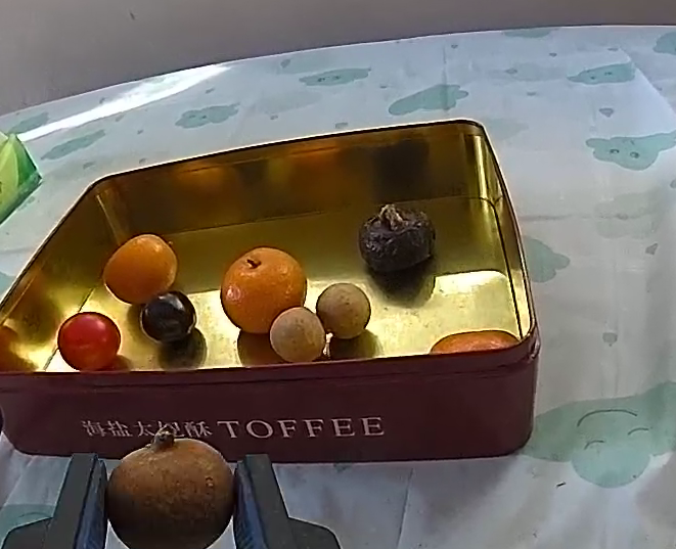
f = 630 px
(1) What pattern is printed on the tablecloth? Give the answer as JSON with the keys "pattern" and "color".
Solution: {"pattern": "cloud shapes, some with faces", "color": "pale green"}
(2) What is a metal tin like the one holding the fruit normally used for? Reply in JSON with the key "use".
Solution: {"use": "storing sweets or other food"}
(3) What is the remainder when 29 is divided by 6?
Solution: The remainder is 5.
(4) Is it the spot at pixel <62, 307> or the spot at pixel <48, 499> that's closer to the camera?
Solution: The spot at pixel <48, 499>
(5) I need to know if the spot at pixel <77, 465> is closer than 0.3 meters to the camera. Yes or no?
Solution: Yes
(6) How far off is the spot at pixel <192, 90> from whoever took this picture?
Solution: Roughly 0.624 meters
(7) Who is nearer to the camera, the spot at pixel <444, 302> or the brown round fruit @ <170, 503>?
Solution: The brown round fruit @ <170, 503>
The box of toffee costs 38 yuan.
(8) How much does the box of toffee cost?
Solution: The box of toffee costs 38 yuan.
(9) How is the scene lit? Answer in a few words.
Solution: Brightly, with some strong highlights
